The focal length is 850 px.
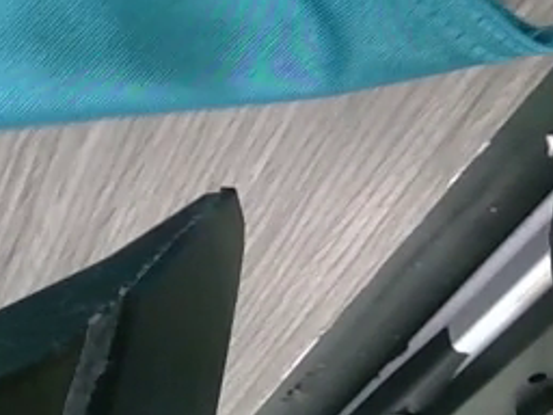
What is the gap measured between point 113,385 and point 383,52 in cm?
7.7

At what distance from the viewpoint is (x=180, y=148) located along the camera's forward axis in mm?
188

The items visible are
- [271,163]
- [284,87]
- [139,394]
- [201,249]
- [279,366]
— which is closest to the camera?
[139,394]

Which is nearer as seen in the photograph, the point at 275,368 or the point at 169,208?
the point at 169,208

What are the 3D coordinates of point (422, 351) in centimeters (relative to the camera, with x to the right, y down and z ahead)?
(4.8, 4.6, 27.6)

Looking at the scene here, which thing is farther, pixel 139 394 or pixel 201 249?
pixel 201 249

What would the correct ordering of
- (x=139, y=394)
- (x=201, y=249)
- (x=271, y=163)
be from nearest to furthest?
(x=139, y=394) < (x=201, y=249) < (x=271, y=163)

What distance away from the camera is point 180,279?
11.8cm

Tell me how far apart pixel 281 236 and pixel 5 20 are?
8.7cm

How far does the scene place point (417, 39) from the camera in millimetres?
143

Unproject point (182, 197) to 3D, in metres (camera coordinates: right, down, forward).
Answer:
(-0.021, -0.003, 0.200)

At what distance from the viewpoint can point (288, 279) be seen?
0.741 ft

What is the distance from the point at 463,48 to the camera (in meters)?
0.141

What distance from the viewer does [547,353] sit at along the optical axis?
0.832 feet

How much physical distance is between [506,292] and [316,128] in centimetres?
9.5

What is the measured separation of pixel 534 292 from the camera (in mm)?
244

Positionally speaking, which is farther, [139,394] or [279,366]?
[279,366]

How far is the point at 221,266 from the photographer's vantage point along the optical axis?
14.1cm

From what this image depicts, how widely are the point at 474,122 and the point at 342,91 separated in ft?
0.151

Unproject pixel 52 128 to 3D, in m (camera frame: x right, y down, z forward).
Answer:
(-0.045, -0.017, 0.181)

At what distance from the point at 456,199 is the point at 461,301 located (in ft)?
0.144

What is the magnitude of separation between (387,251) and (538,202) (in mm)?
53

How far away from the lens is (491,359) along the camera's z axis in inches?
10.35
